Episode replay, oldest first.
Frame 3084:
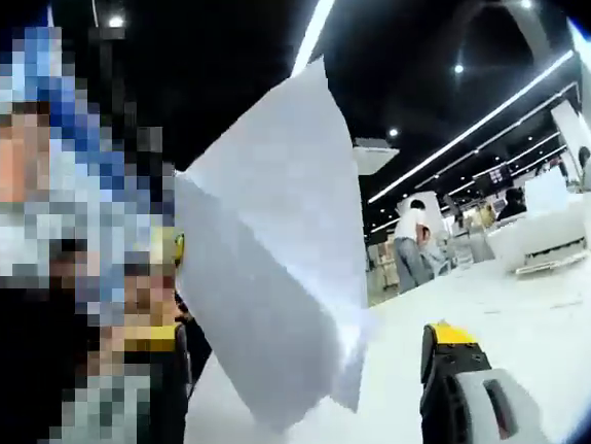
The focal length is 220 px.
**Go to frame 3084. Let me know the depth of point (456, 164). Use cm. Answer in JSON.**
{"value_cm": 422}

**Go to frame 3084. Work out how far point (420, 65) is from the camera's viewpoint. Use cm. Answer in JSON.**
{"value_cm": 180}

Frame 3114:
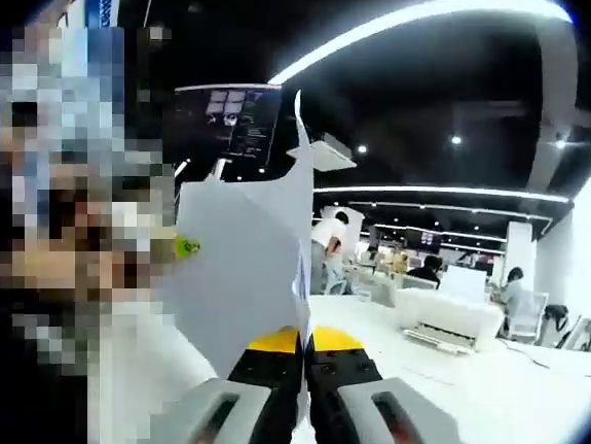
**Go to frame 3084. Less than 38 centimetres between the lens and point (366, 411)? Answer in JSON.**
{"value": true}

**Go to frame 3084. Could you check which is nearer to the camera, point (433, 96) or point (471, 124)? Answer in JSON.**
{"value": "point (433, 96)"}

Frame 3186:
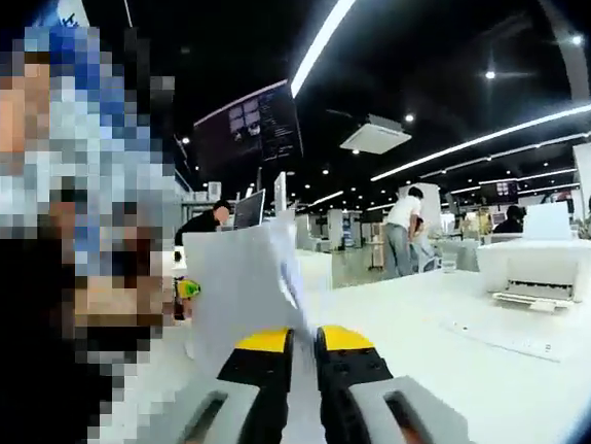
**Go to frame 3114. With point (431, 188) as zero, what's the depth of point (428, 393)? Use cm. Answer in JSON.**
{"value_cm": -332}

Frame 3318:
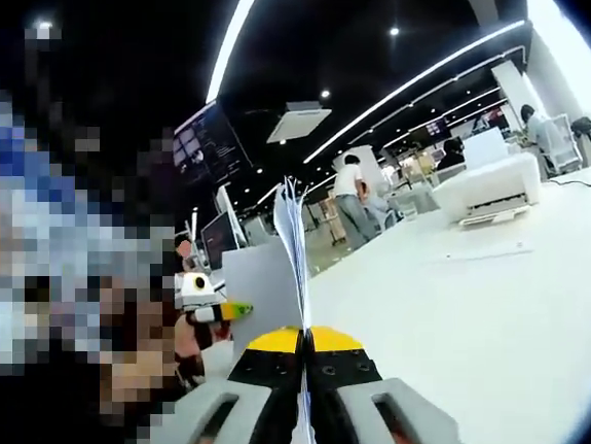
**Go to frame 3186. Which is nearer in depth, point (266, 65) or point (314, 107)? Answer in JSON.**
{"value": "point (266, 65)"}

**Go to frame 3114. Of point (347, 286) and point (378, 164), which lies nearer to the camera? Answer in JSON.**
{"value": "point (347, 286)"}

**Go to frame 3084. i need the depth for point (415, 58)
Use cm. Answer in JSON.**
{"value_cm": 172}

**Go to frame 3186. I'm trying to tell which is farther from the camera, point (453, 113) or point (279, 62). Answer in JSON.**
{"value": "point (453, 113)"}

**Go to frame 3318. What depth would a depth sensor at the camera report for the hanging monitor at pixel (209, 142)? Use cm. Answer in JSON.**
{"value_cm": 82}

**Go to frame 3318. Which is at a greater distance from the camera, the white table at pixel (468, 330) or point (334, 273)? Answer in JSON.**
{"value": "point (334, 273)"}

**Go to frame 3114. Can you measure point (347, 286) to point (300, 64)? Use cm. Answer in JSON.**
{"value_cm": 301}

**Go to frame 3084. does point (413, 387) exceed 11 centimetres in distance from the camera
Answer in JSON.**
{"value": true}

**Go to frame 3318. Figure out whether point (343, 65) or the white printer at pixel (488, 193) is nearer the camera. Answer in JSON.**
{"value": "white printer at pixel (488, 193)"}

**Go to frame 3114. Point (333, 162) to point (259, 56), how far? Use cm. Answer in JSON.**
{"value_cm": 214}

